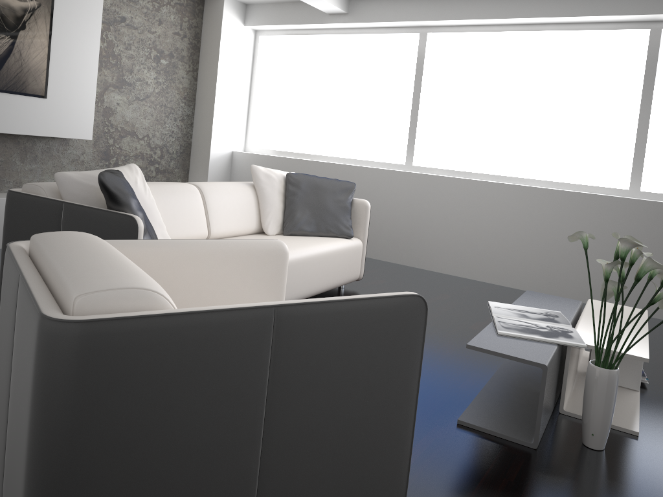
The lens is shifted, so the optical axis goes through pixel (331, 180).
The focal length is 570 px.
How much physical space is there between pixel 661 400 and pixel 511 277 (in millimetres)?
2159

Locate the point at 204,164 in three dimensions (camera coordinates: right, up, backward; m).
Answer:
(-1.37, 0.17, -6.14)

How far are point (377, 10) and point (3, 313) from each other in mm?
4659

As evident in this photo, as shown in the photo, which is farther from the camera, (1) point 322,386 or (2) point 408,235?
(2) point 408,235

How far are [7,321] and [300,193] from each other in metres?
2.79

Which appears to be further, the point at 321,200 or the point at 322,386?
the point at 321,200

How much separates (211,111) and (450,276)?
3.01 metres

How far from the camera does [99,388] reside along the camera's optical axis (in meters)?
1.03

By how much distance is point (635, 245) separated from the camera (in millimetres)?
2049

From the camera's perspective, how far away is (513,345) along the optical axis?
88.1 inches

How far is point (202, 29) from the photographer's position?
617 cm

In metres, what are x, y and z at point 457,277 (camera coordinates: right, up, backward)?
(1.11, -0.86, -5.02)

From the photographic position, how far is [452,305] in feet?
13.1

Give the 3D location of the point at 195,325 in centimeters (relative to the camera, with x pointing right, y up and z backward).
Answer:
(-27, -29, -112)

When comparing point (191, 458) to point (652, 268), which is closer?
point (191, 458)

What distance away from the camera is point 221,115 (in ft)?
20.3

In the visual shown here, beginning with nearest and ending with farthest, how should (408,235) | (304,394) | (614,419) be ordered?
(304,394), (614,419), (408,235)

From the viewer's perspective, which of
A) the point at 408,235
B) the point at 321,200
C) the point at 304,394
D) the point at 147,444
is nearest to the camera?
the point at 147,444

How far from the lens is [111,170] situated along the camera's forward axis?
7.96 ft

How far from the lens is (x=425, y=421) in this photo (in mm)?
2196

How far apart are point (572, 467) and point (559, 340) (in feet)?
1.67

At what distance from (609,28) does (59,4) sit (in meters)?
4.39

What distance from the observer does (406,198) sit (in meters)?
5.31
